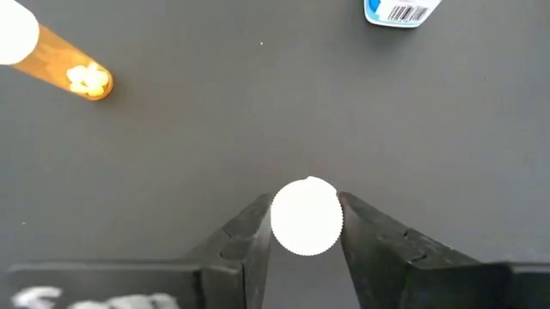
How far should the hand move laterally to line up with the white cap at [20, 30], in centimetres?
Something like 11.8 cm to the left.
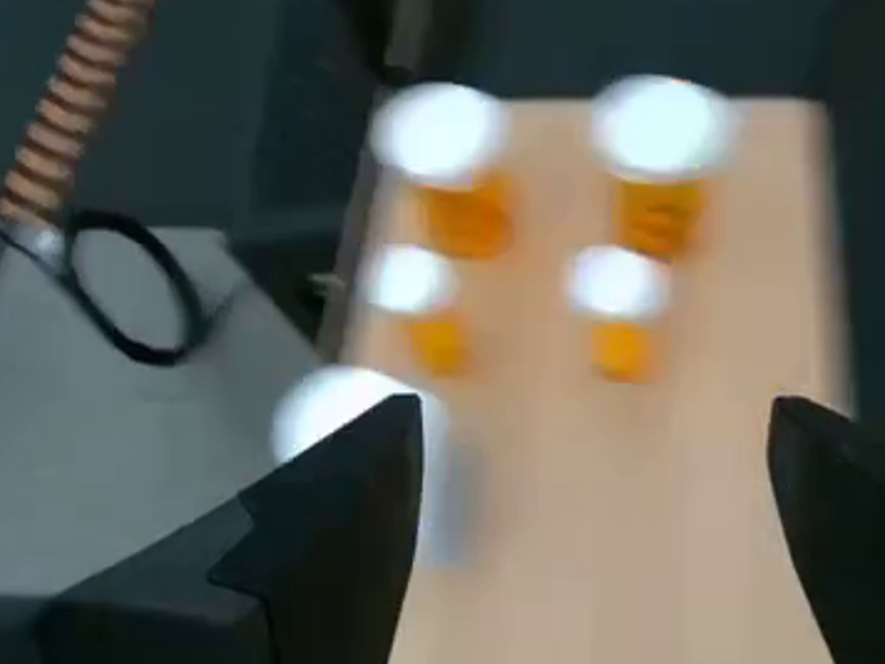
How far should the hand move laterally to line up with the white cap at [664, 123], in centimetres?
Something like 4.3 cm to the right.
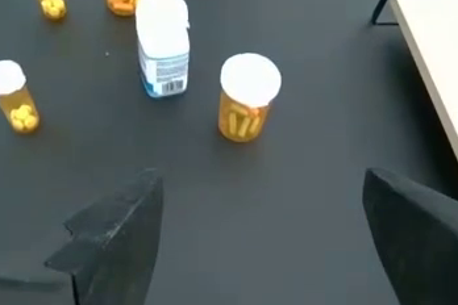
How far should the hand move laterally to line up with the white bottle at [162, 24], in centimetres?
Something like 5.6 cm to the left.
